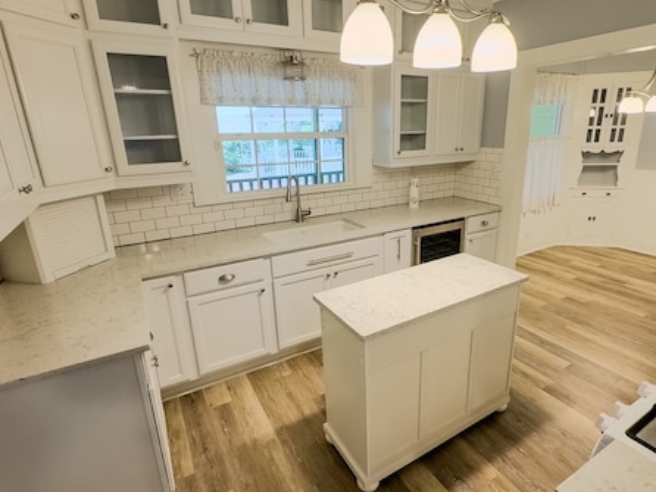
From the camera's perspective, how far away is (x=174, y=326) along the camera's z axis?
88.7 inches

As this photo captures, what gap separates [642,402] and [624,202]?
508 cm

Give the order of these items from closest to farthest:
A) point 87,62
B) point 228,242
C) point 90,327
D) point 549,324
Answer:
point 90,327
point 87,62
point 228,242
point 549,324

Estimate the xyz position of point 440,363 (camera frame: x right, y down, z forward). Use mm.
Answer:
(546, 558, 1747)

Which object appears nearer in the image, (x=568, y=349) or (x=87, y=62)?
(x=87, y=62)

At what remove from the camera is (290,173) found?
3.02 metres

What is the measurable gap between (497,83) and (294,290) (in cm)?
259

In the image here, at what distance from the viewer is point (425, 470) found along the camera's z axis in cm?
184

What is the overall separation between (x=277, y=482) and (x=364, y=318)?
969 mm

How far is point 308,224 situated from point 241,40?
4.37ft

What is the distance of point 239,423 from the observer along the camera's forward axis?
2.24 meters

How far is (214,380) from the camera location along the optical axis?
102 inches

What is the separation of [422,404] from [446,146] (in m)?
2.37

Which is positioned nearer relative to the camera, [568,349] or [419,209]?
[568,349]

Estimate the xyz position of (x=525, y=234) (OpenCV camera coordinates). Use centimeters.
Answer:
(261, -14, 467)

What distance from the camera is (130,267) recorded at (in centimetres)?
220

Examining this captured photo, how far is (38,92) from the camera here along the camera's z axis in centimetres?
180

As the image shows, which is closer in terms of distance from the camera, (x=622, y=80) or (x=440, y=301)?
(x=440, y=301)

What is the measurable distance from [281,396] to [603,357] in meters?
2.33

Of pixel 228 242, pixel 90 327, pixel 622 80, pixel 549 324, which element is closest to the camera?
pixel 90 327

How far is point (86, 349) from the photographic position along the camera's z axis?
143cm

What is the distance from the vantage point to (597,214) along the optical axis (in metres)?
4.86

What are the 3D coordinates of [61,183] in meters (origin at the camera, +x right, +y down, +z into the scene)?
(-1.26, -0.30, 1.91)
